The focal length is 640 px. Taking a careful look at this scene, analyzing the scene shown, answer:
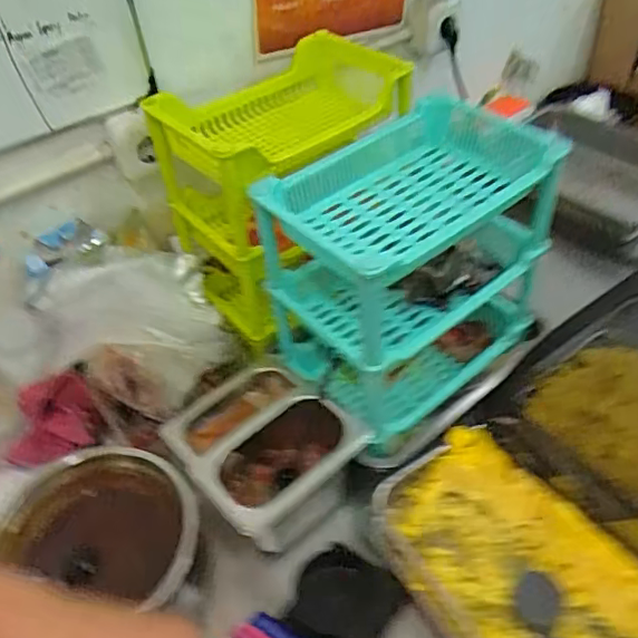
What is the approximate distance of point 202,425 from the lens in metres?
0.790

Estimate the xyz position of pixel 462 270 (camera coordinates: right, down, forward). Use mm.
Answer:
(178, -60, 789)

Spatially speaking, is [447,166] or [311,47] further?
[311,47]

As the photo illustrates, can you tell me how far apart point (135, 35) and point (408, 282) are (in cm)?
45.7

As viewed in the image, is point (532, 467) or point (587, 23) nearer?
point (532, 467)

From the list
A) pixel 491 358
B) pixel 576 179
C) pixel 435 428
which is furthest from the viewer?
pixel 576 179

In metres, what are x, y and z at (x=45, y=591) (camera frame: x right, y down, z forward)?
(-0.163, 0.162, 0.379)

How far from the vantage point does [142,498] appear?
2.527ft

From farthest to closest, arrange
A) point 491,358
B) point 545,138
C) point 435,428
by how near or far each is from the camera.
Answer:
1. point 491,358
2. point 435,428
3. point 545,138

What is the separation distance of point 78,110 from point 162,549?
55.4cm

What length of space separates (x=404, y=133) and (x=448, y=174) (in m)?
0.082

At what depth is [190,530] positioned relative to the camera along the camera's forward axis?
74.4 centimetres

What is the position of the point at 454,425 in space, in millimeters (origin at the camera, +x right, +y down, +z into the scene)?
(167, 132, 787)

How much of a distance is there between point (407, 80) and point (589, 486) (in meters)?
0.544

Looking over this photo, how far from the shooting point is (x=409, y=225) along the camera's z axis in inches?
27.63

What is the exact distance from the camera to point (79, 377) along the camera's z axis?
87.0 cm

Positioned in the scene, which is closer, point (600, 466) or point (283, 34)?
point (600, 466)

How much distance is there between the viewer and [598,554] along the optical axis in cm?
65.5

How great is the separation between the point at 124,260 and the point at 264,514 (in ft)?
1.264

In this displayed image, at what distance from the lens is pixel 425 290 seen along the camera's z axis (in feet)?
2.647

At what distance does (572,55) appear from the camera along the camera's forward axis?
1.374m

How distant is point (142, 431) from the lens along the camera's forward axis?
845mm

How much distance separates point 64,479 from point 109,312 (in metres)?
0.217
